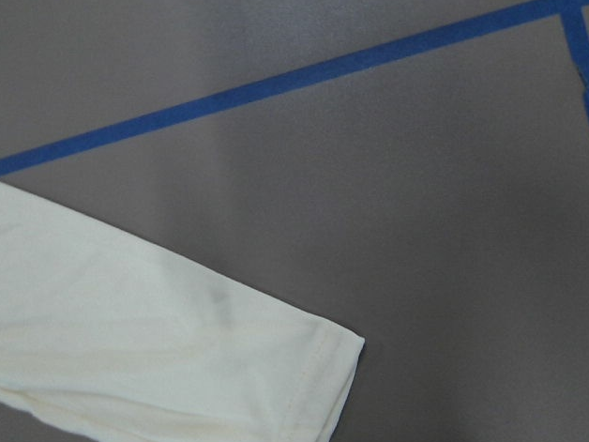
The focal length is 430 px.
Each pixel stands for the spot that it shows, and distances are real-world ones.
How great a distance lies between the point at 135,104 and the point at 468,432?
0.823 ft

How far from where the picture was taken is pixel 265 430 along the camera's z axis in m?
0.229

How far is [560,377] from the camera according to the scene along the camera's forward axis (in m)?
0.211

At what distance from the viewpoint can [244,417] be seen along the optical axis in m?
0.232

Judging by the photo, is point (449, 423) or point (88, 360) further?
point (88, 360)

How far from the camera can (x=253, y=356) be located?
0.763 ft

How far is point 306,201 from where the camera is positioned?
232 mm

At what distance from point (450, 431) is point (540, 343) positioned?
0.206 feet

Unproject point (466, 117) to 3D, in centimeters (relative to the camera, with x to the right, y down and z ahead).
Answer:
(8.7, -5.2, 22.0)

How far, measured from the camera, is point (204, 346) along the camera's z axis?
23.7 cm

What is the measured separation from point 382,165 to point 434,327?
87 millimetres

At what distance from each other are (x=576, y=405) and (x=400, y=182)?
13.8 centimetres

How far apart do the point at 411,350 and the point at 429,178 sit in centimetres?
8.9

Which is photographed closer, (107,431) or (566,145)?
(566,145)

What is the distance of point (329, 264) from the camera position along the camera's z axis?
230 millimetres

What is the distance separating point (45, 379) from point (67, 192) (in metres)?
0.111

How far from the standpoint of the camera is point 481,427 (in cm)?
21.7

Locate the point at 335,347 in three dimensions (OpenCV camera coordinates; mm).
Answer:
(21, 66, 225)

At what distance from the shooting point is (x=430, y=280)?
0.727 feet

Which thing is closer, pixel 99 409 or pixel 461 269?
pixel 461 269

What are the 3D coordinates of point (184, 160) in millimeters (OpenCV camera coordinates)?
(-62, -34, 243)
